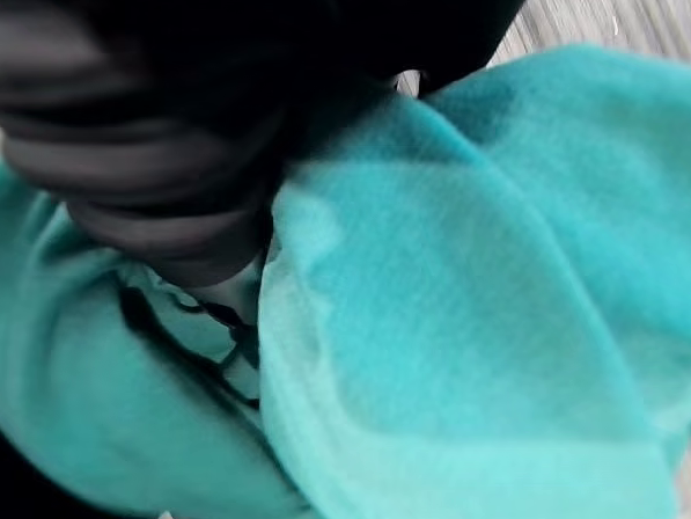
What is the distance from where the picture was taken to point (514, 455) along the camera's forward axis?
62 mm

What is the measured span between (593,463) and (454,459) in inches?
0.88

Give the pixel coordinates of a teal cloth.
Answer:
(463, 328)

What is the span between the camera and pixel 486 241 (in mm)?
65

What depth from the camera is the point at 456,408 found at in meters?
0.064

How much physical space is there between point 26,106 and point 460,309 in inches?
2.76

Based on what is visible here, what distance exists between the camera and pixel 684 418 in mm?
75

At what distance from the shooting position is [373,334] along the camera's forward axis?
0.065 metres

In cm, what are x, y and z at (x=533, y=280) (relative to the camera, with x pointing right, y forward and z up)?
(3.3, 6.5, -0.4)

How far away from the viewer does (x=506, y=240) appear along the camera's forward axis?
0.065m

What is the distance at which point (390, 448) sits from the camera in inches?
2.53

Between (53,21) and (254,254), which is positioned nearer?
(53,21)

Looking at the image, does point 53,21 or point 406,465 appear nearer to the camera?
point 53,21

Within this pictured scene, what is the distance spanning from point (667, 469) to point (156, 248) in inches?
3.73

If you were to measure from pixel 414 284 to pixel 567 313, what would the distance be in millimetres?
26

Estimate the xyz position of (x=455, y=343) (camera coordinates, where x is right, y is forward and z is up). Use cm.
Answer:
(2.0, 6.6, -1.5)

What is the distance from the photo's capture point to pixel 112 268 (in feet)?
0.248
